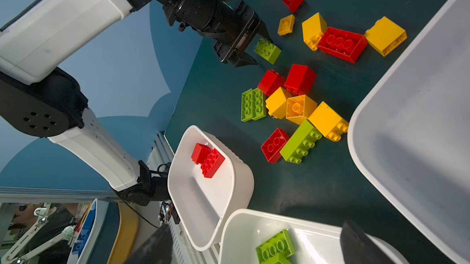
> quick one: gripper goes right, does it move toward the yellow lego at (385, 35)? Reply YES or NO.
YES
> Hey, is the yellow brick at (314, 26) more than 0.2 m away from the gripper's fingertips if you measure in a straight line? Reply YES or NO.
YES
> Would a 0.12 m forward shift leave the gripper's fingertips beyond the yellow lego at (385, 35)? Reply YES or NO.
NO
